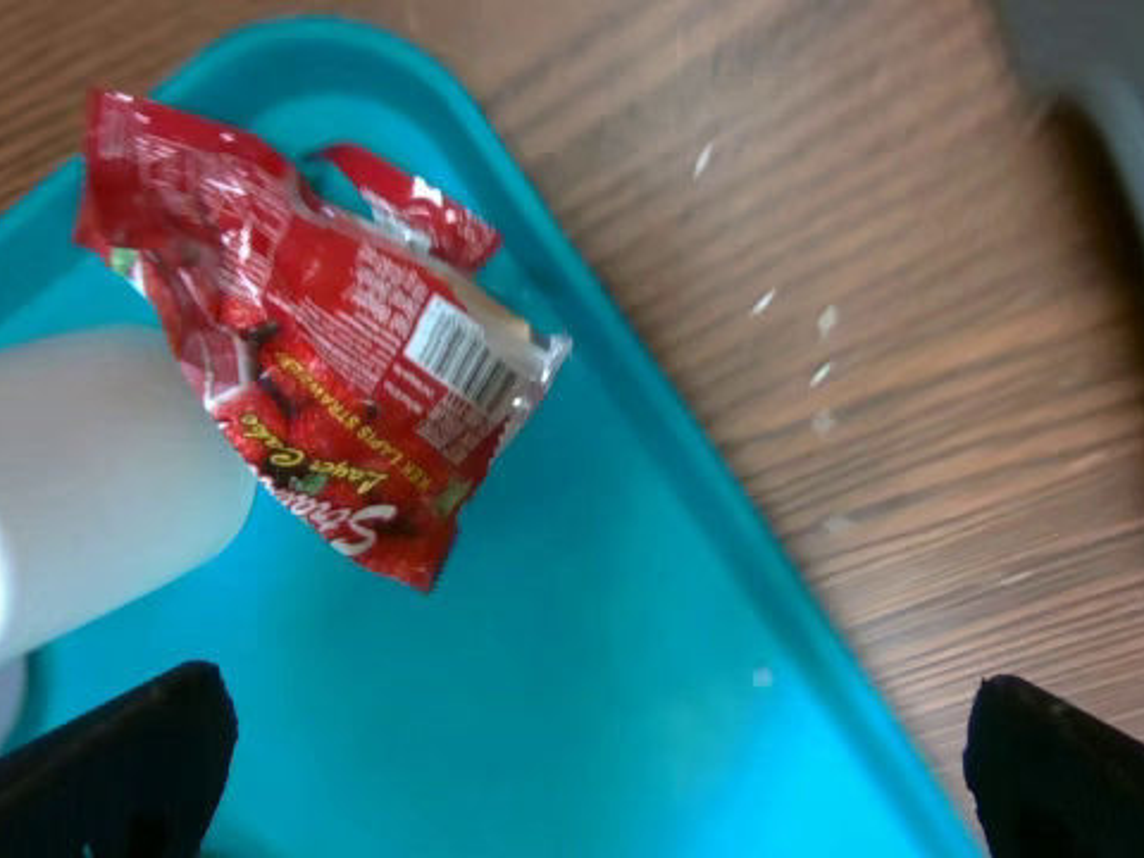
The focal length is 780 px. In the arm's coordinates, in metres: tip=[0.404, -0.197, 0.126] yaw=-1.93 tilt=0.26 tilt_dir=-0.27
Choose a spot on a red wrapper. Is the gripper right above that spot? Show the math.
Red wrapper: pixel (370, 377)
Spot straight below the gripper: (611, 469)
Gap right in the image ≈ -0.060 m
Gap up in the image ≈ 0.028 m
Image right, in the arm's axes = (cos(yaw), sin(yaw)) = (cos(-1.93), sin(-1.93)) = (-0.352, -0.936)
Image up, in the arm's axes = (-sin(yaw), cos(yaw)) = (0.936, -0.352)
Move = gap right · image right + gap up · image up = -0.060 · (-0.352, -0.936) + 0.028 · (0.936, -0.352) = (0.047, 0.046) m
Goal = tip + move = (0.404, -0.197) + (0.047, 0.046) = (0.451, -0.151) m
Length of the move = √(0.047² + 0.046²) = 0.066 m
Lined up (within 0.02 m)? 0.066 ≥ 0.02, so no
